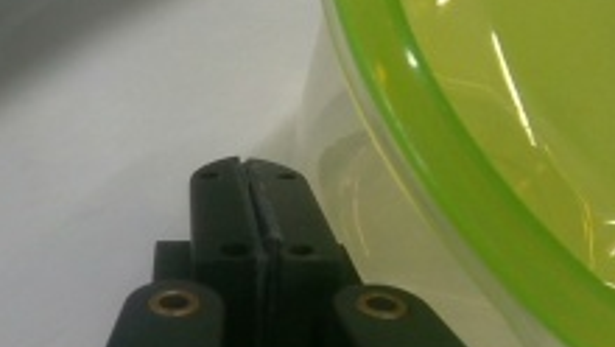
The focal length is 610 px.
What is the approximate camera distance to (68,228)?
10.7cm

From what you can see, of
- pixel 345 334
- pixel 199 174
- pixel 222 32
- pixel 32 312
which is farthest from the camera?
pixel 222 32

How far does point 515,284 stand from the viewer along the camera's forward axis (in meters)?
0.106

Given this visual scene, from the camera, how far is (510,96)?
0.487 ft

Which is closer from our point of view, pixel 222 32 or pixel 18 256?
pixel 18 256

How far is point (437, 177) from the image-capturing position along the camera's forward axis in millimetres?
108

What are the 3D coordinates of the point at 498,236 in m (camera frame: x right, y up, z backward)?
(0.031, -0.011, -0.108)

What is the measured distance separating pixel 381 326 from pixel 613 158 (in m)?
0.098

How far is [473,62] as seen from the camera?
0.150m

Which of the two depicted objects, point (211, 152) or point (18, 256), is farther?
point (211, 152)

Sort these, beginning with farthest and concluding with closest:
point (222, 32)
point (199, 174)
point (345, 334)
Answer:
point (222, 32) → point (199, 174) → point (345, 334)

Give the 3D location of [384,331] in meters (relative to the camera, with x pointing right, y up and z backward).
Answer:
(0.009, -0.019, -0.072)

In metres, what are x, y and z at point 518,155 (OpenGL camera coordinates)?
(0.044, 0.003, -0.140)

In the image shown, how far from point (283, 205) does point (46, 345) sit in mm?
47

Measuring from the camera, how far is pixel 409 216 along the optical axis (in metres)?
0.127

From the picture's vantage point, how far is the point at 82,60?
125mm

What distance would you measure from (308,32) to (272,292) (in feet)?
0.275

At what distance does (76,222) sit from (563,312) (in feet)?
0.283

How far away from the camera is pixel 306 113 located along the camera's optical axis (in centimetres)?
13.5

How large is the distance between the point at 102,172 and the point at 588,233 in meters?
0.099

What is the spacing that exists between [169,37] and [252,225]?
63mm

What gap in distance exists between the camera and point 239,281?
0.264 feet

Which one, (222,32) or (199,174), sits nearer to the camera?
(199,174)
